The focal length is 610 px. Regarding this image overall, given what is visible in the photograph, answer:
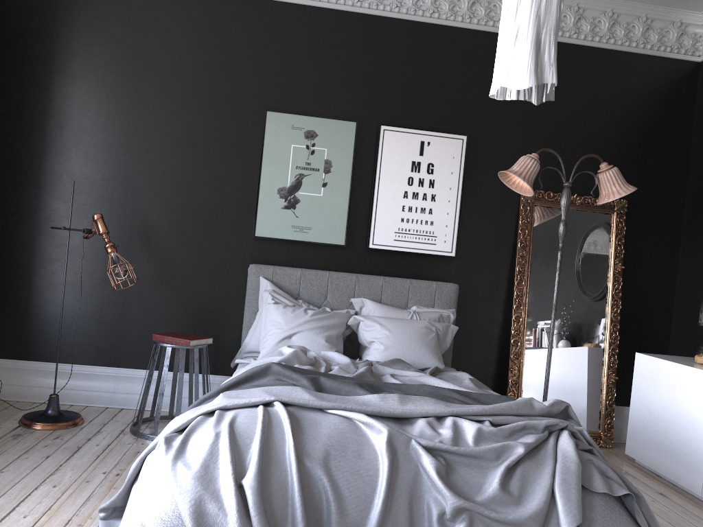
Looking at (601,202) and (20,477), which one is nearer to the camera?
(20,477)

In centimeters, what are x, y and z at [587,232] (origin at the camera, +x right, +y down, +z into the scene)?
(210, -38, 542)

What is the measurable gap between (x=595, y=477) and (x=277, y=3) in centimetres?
436

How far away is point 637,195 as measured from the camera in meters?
5.52

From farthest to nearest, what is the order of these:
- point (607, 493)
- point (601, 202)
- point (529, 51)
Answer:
point (601, 202), point (607, 493), point (529, 51)

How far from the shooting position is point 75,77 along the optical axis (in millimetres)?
4966

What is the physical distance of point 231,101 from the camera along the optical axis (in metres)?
5.11

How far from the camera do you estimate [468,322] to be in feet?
17.7

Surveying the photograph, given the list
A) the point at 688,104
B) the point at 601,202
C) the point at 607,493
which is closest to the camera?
the point at 607,493

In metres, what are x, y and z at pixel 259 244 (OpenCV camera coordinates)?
(-0.78, -0.26, 5.17)

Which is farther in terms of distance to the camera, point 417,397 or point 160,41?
point 160,41

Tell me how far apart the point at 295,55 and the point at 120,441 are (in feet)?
11.0

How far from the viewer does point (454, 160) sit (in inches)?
208

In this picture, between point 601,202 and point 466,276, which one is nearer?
point 601,202

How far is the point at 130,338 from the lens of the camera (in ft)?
16.6

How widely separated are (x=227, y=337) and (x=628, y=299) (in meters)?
3.60

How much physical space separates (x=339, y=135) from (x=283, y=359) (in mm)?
2345

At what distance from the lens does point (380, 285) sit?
5.12 meters

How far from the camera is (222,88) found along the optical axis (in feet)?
16.7

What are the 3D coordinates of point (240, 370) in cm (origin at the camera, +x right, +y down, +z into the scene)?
(-69, 59, 377)

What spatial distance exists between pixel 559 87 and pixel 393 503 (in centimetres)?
427

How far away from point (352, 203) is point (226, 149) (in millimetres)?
1156

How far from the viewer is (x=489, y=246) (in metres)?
5.38
